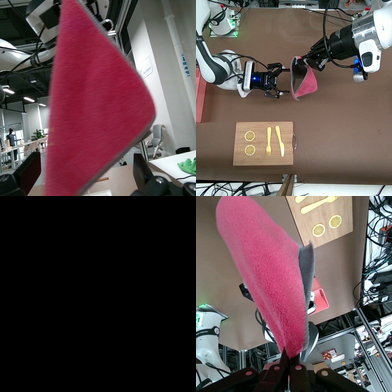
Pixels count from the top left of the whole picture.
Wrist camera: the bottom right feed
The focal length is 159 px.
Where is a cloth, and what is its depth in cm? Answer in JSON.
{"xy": [272, 273], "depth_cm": 14.9}
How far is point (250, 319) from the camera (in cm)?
113.9
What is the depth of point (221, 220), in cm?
16.8
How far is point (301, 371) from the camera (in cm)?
11.3
